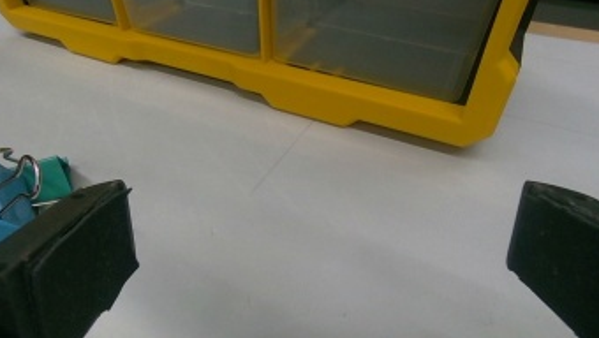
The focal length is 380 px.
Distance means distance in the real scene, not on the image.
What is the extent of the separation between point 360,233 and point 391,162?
2.15 inches

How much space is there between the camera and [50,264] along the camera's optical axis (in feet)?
0.197

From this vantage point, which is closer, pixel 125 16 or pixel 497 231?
pixel 497 231

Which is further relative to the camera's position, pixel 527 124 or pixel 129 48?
pixel 129 48

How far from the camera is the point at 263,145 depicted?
0.732 ft

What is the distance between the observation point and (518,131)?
0.234 m

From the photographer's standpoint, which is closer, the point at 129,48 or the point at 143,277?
the point at 143,277

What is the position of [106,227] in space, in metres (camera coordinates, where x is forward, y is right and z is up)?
(0.076, -0.039, -0.012)

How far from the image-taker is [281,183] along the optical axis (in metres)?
0.199

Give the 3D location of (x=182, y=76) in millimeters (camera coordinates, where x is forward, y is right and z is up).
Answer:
(284, -87, 69)

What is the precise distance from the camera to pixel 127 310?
143 mm

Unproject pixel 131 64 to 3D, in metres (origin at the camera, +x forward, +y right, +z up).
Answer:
(0.298, -0.132, 0.082)

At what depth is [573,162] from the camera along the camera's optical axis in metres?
0.213

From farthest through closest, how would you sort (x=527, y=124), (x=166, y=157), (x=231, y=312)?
(x=527, y=124) → (x=166, y=157) → (x=231, y=312)

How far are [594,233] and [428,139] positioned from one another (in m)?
0.161

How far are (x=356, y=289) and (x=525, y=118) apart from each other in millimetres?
171

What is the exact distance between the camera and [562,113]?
0.818ft

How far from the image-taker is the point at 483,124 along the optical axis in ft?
0.634

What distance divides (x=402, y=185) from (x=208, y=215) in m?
0.099

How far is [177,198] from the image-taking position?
0.189 metres

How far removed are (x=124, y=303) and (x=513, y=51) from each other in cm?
20.1

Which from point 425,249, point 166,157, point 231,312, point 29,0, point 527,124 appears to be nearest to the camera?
point 231,312

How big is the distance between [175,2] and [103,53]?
0.086 m
